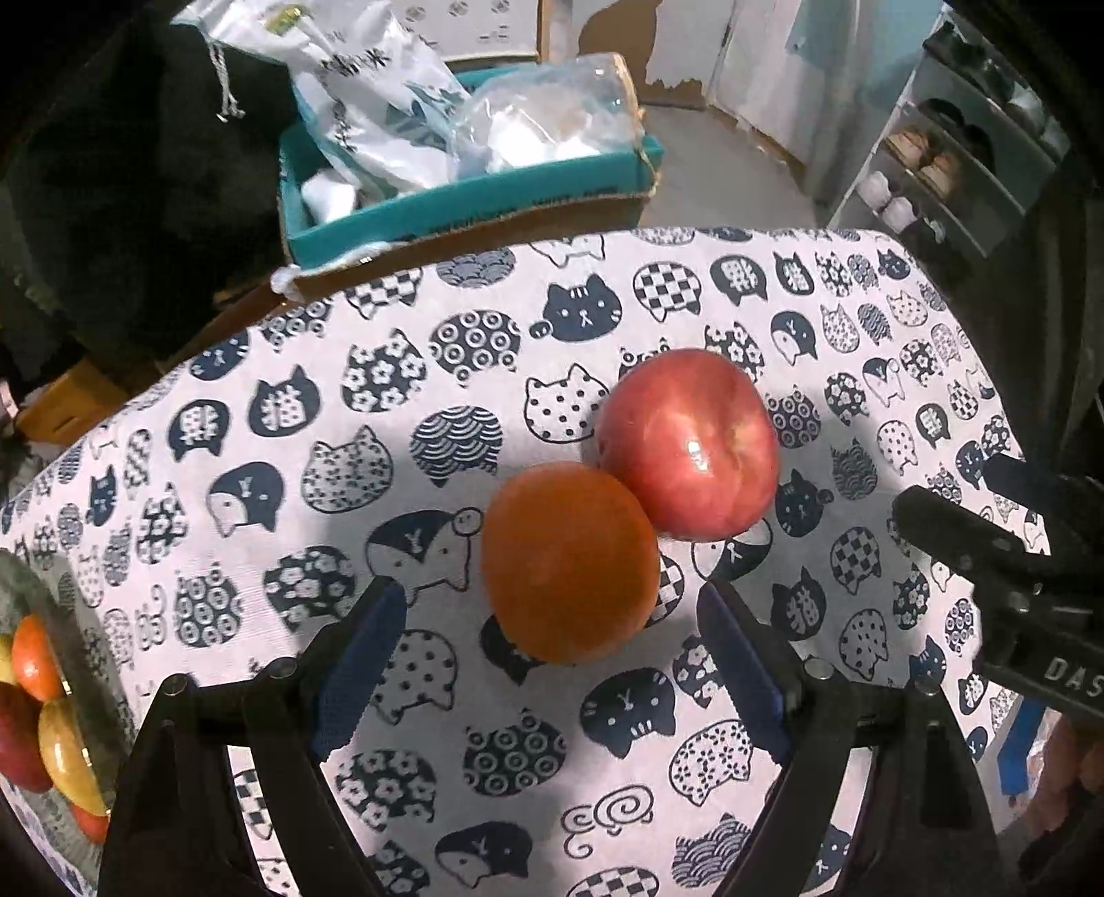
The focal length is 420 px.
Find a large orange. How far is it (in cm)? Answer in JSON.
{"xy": [569, 543], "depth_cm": 11.3}
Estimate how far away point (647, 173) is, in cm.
32.9
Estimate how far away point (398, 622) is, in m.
0.106
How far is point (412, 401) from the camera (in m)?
0.179
